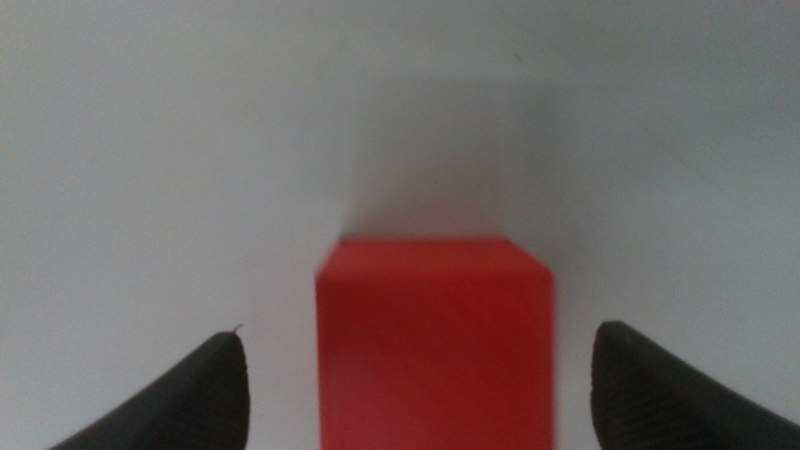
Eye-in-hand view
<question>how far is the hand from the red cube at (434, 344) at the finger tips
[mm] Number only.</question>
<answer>5</answer>
